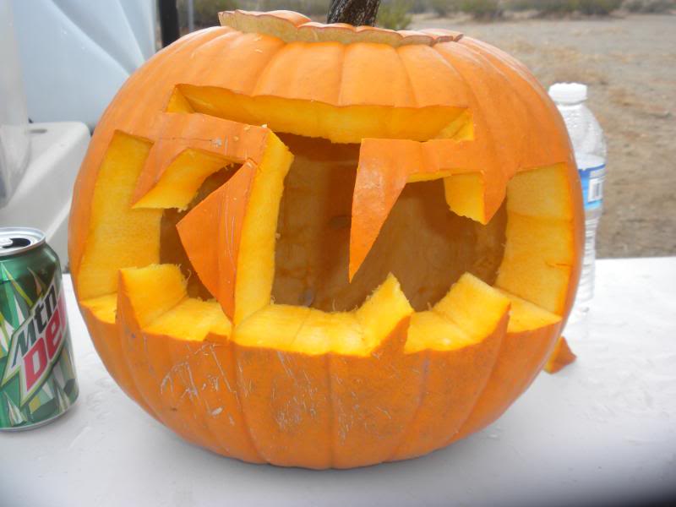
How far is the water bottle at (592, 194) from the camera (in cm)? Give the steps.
Edge pixels: (562, 82), (587, 311)
True size ≈ 20.0 cm
Size in the image = √((587 − 562)² + (311 − 82)²) = 230 px
Focal length ≈ 720 px
Distance from the camera = focal length × true size ÷ size in the image = 720 × 20.0 ÷ 230 = 62.6 cm
